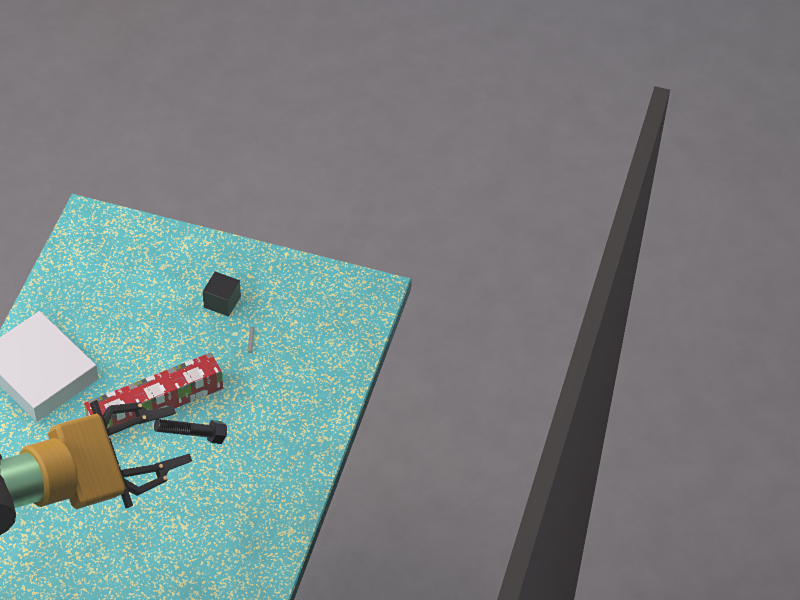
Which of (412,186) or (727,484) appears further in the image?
(412,186)

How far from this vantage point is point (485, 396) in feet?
12.895

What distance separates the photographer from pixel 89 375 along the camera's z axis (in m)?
2.764

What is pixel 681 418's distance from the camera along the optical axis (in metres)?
3.910

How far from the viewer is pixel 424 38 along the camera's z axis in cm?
452.5

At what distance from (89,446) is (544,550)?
53.3cm

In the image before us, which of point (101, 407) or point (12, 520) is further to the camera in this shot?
point (101, 407)

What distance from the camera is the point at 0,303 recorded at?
13.257 feet

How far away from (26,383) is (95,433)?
0.458 metres

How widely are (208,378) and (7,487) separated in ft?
1.838

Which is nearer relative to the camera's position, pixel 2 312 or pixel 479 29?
pixel 2 312

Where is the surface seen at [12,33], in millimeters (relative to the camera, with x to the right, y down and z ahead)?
(-868, -597, 4503)

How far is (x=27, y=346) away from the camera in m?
2.776

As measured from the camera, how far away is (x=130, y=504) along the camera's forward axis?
2319 mm

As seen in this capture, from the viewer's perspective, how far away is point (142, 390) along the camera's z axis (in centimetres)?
272.5

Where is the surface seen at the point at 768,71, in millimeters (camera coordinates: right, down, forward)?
(823, -510, 4488)

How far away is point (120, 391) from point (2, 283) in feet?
4.670
